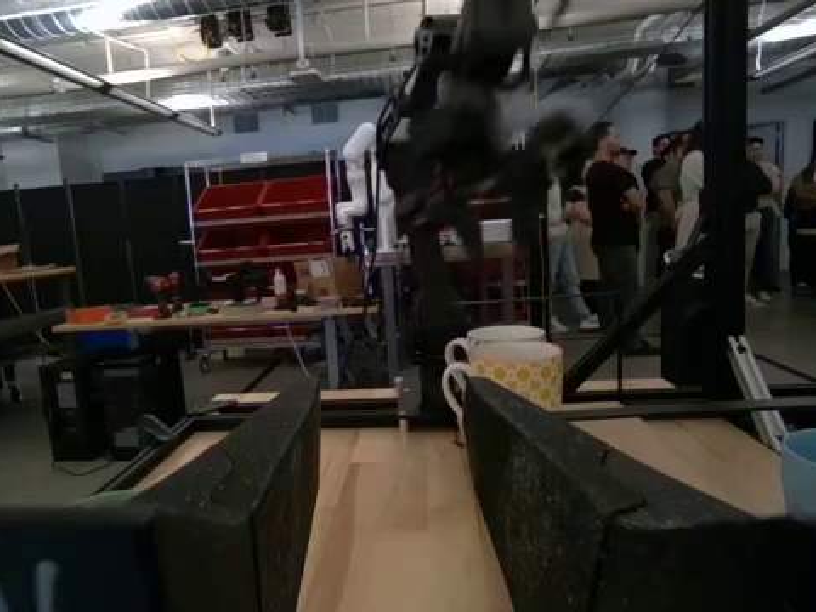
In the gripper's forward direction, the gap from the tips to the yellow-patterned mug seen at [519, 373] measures 36.5 cm.
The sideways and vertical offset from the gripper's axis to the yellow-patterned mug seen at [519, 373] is 14.3 cm to the right and 17.3 cm down.
